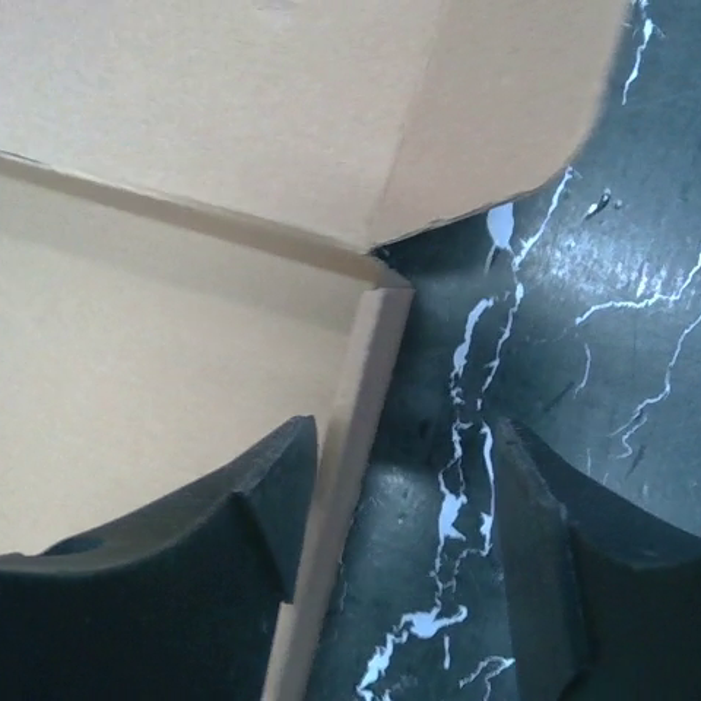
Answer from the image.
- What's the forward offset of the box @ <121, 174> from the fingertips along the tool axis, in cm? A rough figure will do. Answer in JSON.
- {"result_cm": 9}
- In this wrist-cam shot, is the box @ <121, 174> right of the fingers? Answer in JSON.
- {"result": false}
